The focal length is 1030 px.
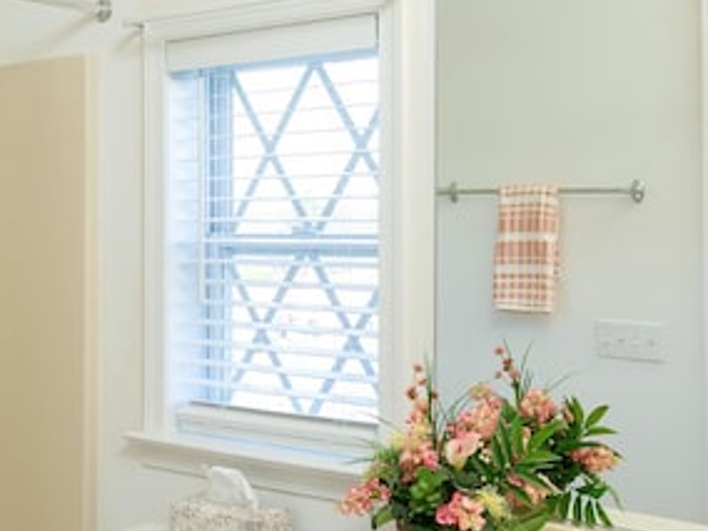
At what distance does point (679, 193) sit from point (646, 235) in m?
0.09

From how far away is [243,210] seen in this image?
2370 millimetres

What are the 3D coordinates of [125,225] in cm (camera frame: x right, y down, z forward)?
(-56, -10, 251)

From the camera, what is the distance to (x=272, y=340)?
2.34m

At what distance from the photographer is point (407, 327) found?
2084 millimetres

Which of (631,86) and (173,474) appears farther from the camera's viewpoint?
(173,474)

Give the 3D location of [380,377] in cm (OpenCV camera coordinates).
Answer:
(5, 23, 213)

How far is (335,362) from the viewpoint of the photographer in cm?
224

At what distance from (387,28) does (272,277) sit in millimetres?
617

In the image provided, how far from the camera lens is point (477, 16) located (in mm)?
2001

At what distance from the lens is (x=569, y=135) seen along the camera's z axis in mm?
1927

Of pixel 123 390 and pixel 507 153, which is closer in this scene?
pixel 507 153

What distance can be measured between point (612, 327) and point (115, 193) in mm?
1249

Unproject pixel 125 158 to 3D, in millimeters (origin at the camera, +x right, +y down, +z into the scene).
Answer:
(-563, -264, 2502)

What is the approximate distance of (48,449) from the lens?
263cm

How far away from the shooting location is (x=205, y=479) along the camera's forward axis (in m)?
2.40

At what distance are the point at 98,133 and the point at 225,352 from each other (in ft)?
2.13

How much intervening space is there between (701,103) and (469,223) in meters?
0.46

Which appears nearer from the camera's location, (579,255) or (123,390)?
(579,255)

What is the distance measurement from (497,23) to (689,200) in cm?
48

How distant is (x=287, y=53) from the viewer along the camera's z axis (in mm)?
2224
